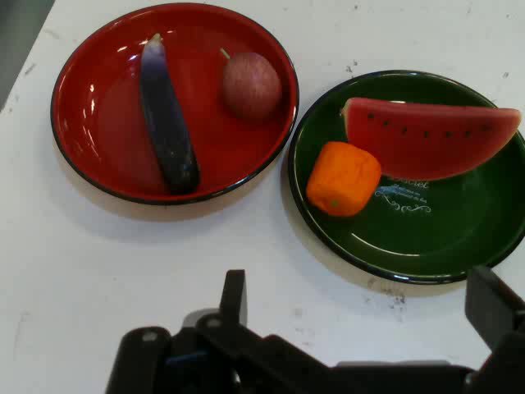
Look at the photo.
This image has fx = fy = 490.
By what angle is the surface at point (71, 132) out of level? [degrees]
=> around 58 degrees
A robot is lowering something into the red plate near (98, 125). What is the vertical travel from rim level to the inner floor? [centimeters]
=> around 3.6 centimeters
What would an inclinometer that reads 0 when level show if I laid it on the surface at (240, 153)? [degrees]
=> around 2 degrees
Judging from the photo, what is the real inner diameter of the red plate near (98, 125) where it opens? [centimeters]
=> around 23.1 centimeters
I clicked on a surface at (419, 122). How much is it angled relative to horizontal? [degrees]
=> around 61 degrees
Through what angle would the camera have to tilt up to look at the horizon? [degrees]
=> around 63 degrees
